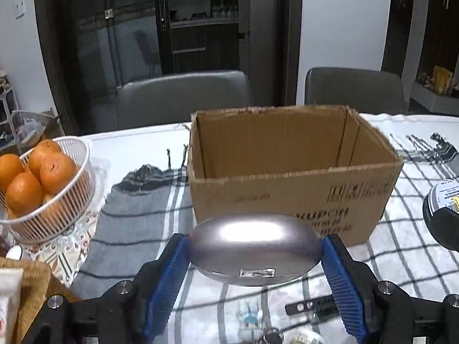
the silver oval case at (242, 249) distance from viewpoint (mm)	98
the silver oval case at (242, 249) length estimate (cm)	6
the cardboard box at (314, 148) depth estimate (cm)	39
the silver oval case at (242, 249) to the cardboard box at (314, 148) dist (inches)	12
